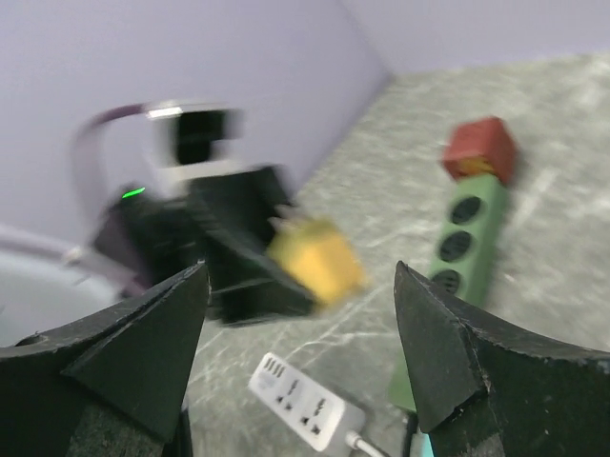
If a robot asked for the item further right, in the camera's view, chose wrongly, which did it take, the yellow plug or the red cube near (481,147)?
the yellow plug
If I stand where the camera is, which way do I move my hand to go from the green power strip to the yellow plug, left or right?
left
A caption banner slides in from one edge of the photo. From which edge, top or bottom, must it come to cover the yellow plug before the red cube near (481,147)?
bottom
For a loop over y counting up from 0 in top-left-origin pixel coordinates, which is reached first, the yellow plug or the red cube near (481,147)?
the red cube
